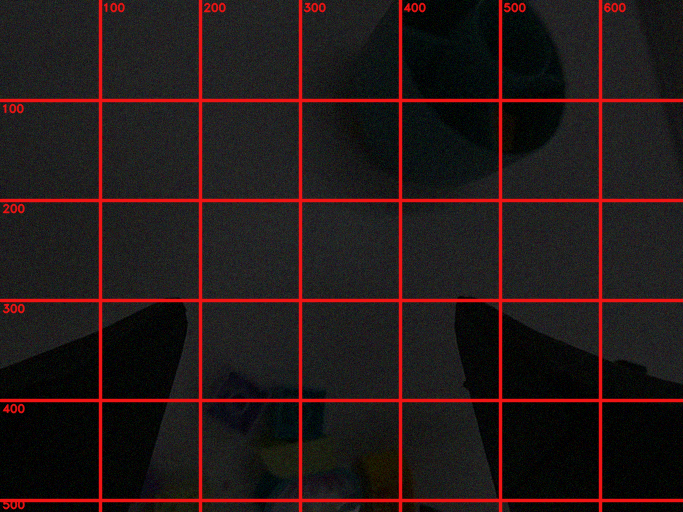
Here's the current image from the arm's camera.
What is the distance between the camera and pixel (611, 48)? I'd say 0.544 m.
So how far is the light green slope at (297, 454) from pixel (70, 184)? Roughly 0.222 m in a straight line.
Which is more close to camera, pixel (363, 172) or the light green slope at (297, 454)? I'd say the light green slope at (297, 454).
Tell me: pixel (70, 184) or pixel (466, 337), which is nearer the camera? That's pixel (466, 337).
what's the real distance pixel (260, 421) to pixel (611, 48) Just about 0.576 m.
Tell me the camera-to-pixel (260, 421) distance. The camera is 0.302 m from pixel (260, 421).
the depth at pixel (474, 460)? I'd say 0.363 m.
